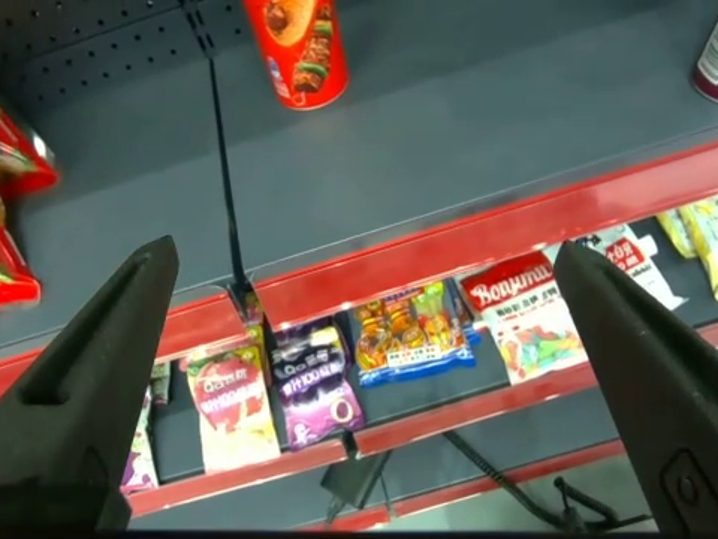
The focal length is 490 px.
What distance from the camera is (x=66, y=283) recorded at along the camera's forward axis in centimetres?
35.3

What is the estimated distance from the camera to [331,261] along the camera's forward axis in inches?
12.90

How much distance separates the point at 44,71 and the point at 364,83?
324mm

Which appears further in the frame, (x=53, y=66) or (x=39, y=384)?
(x=53, y=66)

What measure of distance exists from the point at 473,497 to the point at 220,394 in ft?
2.032

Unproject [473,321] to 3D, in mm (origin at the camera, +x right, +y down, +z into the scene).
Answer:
(163, 75, 705)

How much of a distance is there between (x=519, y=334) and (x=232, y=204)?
0.461m

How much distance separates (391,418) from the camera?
66.6 centimetres

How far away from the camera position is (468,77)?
1.312 ft

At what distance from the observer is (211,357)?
71.0cm

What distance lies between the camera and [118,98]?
0.480 meters

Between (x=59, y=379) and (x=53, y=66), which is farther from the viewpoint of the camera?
(x=53, y=66)

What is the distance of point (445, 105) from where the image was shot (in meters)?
0.388

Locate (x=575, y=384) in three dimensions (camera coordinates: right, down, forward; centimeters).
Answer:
(29.8, 15.9, 68.5)

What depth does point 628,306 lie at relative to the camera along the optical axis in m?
0.102

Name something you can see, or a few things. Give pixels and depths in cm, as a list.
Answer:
- snack packets (416, 330): 69.2 cm
- red can (296, 54): 37.2 cm

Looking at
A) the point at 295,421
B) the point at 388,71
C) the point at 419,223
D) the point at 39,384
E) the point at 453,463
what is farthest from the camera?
the point at 453,463

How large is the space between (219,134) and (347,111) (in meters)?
0.115
